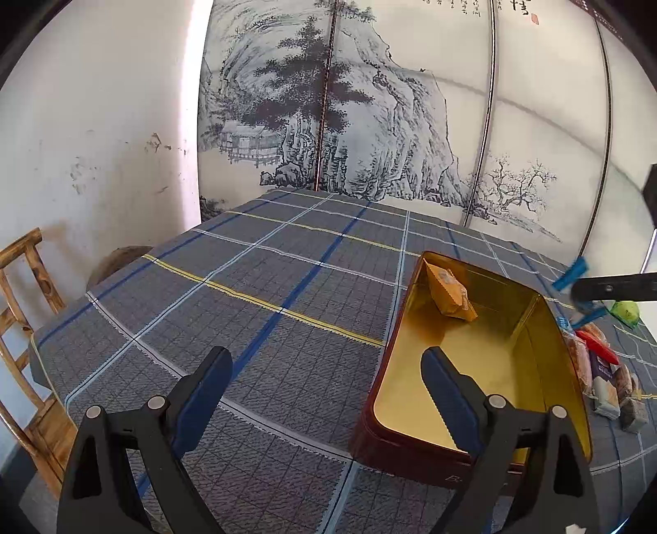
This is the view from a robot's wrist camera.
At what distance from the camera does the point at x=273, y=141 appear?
The point at x=273, y=141 sits about 28.4 in away.
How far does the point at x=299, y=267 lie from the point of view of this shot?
Its depth is about 12.6 in.
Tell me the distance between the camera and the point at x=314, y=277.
Around 11.9 in.
